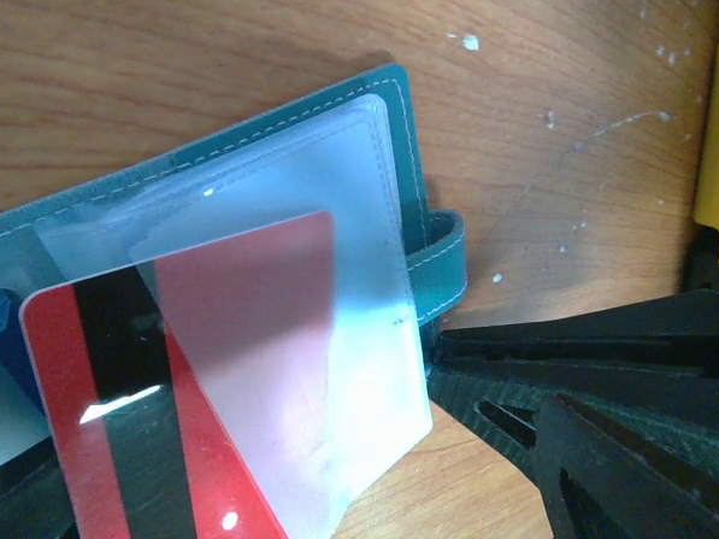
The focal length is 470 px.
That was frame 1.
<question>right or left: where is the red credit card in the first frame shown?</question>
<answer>left</answer>
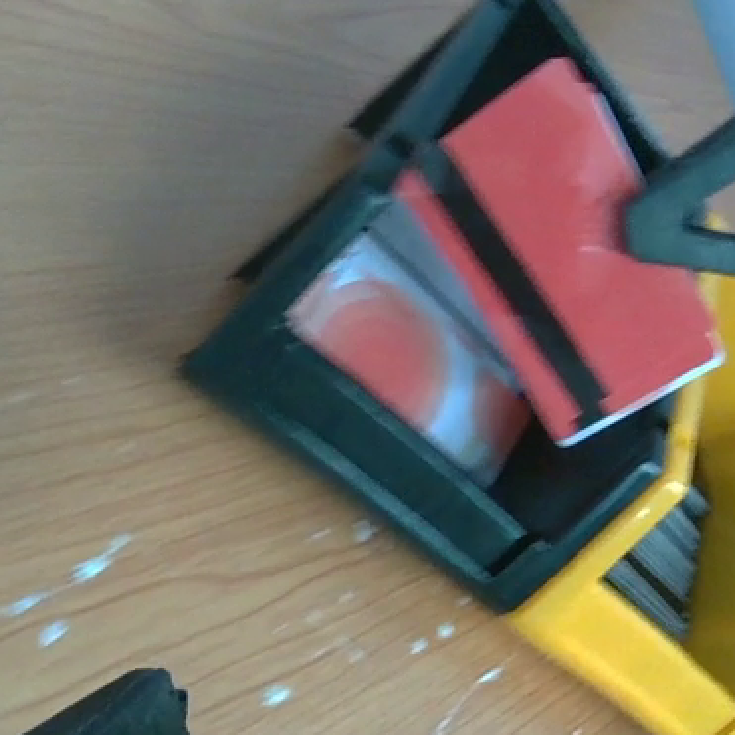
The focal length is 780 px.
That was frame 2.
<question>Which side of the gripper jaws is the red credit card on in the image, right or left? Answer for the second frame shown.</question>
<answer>right</answer>
